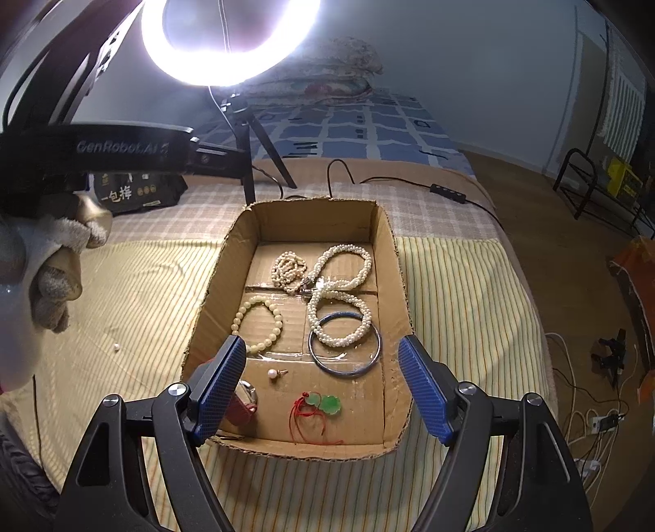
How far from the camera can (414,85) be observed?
44.15 inches

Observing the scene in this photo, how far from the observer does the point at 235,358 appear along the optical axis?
0.097m

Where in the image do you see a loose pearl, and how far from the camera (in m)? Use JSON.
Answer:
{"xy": [116, 348], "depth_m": 0.238}

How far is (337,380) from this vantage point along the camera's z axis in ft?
0.701

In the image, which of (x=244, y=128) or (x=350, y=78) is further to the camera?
(x=350, y=78)

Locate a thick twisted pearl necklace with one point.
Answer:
[342,295]

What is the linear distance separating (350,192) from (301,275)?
202 millimetres

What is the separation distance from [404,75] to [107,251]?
1599 mm

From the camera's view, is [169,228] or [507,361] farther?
[169,228]

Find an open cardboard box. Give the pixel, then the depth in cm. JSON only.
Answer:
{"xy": [392, 262], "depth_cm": 23.9}

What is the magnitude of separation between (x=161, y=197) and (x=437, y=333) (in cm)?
52.5

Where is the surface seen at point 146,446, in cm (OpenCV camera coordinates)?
(-18.5, 18.4, 16.7)

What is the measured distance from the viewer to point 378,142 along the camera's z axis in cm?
61.1

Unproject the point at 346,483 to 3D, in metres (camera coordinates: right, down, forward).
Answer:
(0.020, 0.179, 0.157)

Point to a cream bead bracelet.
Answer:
(257, 323)

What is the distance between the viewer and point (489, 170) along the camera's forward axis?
118.7cm

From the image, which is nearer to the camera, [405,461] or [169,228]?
[405,461]

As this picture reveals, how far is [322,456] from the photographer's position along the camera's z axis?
0.423 feet

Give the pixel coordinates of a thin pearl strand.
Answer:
(288, 268)

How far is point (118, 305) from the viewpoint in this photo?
0.281 metres

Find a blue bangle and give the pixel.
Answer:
[344,346]

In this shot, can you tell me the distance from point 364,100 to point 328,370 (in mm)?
1120

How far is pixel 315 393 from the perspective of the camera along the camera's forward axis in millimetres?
203
